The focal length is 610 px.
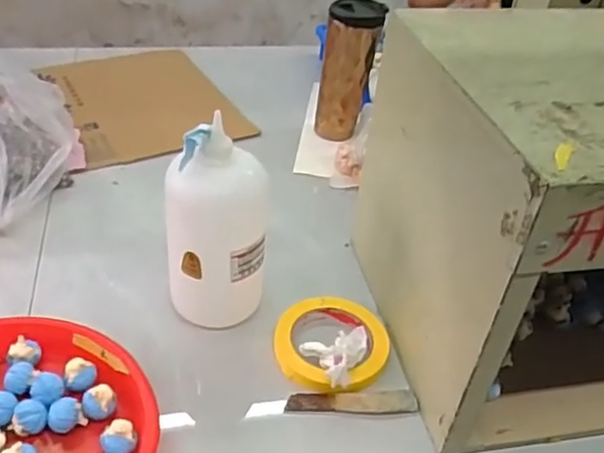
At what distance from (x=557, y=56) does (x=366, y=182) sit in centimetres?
23.0

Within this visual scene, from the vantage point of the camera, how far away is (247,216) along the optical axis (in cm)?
55.1

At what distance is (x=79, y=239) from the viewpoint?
2.320 ft

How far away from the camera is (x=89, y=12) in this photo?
2.020m

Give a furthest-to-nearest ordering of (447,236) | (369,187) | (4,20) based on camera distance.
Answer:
(4,20) → (369,187) → (447,236)

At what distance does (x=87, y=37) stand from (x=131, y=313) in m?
1.709

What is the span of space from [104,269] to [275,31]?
64.26 inches

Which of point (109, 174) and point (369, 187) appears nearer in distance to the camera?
point (369, 187)

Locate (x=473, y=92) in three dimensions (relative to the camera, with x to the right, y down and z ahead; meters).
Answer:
(0.122, -0.095, 0.436)

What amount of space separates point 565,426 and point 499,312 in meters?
0.206

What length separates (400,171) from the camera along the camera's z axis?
1.878 feet

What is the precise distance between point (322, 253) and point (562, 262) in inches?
13.99

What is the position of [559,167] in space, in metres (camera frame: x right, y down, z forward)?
(0.153, -0.035, 0.367)

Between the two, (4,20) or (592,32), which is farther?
(4,20)

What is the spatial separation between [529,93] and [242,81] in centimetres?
66.3

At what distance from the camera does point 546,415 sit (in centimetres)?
56.3

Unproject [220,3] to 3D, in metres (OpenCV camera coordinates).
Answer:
(-0.279, -0.764, 2.081)

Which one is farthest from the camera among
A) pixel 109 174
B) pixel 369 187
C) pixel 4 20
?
pixel 4 20

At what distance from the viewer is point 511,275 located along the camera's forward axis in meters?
0.398

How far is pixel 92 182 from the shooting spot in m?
0.782

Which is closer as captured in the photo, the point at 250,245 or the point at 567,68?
the point at 567,68

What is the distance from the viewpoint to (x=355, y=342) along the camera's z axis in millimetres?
598

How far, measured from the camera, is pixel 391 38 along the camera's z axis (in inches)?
22.16
